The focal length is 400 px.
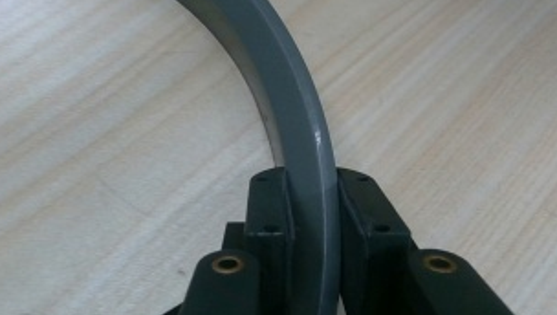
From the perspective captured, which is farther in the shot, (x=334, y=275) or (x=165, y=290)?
(x=165, y=290)

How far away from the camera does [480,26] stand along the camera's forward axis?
148mm

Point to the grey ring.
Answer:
[294, 101]

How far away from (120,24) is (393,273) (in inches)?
4.69

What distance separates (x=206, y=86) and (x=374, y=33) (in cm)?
6.3

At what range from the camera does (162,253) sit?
109mm

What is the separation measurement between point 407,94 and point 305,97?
5.4cm

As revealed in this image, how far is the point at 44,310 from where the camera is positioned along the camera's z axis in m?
0.101

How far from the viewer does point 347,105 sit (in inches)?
5.17

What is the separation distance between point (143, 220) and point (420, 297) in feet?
0.259

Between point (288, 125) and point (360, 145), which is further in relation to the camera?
point (360, 145)

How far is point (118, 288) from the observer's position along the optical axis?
0.344ft

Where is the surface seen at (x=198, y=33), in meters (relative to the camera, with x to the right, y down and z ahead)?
(-0.027, -0.042, 0.138)

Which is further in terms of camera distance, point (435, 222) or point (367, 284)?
point (435, 222)

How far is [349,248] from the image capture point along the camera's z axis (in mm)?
81

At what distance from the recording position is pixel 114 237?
0.361 ft

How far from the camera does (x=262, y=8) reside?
0.103 m

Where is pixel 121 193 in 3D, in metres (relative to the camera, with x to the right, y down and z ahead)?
(-0.045, 0.010, 0.115)
